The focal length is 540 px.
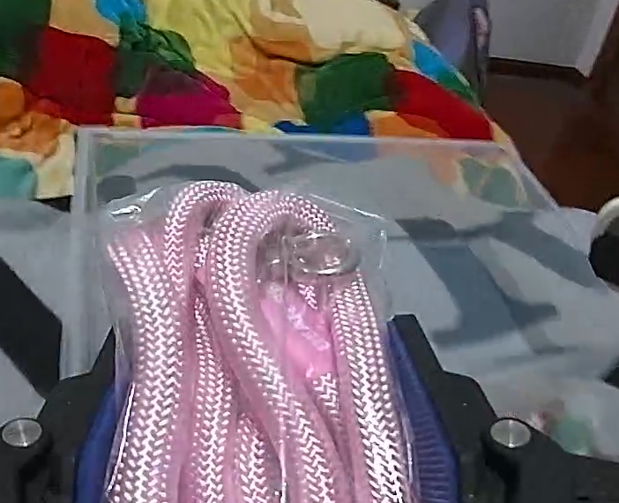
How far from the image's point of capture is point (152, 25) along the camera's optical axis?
72.6 cm

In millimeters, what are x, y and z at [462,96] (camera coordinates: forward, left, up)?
(845, -256, 250)

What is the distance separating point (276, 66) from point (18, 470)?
797mm

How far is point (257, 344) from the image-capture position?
10.2cm

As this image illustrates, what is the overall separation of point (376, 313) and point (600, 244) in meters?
0.11

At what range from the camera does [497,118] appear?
195.0cm

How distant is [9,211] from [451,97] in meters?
0.61

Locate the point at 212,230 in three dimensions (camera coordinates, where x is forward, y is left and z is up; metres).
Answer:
(0.115, 0.021, 0.004)

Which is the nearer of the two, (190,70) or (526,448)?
(526,448)

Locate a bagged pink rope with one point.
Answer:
[259, 416]

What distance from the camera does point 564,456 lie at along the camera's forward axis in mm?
74

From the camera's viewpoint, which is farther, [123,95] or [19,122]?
[123,95]

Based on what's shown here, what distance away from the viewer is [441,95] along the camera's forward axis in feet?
2.46

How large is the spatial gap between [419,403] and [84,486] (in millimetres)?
59

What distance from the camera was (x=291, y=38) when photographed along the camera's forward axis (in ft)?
2.62

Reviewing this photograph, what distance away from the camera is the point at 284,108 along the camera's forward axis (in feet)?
2.54

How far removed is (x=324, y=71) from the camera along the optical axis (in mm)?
787

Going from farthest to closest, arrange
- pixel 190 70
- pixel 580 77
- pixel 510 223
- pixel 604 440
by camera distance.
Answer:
pixel 580 77
pixel 190 70
pixel 510 223
pixel 604 440

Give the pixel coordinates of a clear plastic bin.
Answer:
[443, 169]
